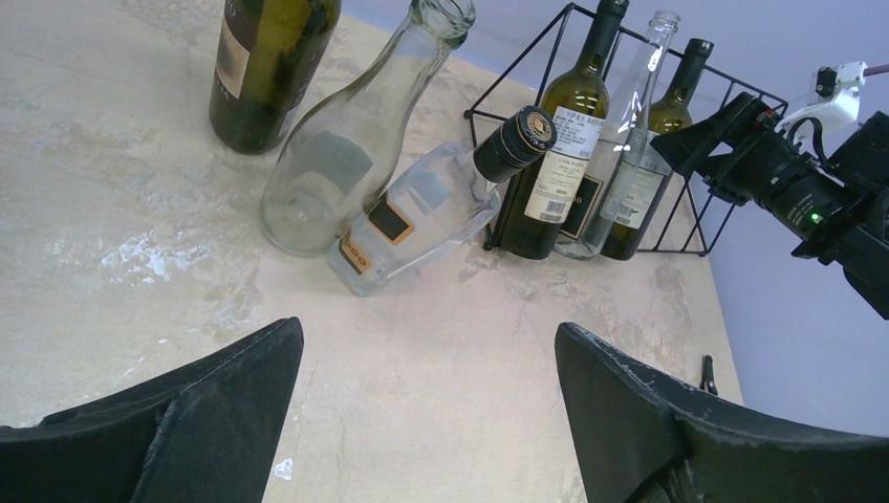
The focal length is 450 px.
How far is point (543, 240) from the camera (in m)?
0.542
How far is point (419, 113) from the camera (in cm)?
58.6
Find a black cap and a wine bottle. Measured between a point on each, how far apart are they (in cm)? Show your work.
Black cap: pixel (520, 141), depth ≈ 25.9 cm
Wine bottle: pixel (541, 191), depth ≈ 51.0 cm
Offset across the image ≈ 6.3 cm
Depth offset = 51.0 − 25.9 = 25.1 cm
Straight-line distance = √(offset across the image² + depth offset²) = √(6.3² + 25.1²) = 25.9 cm
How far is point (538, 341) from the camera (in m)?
0.576
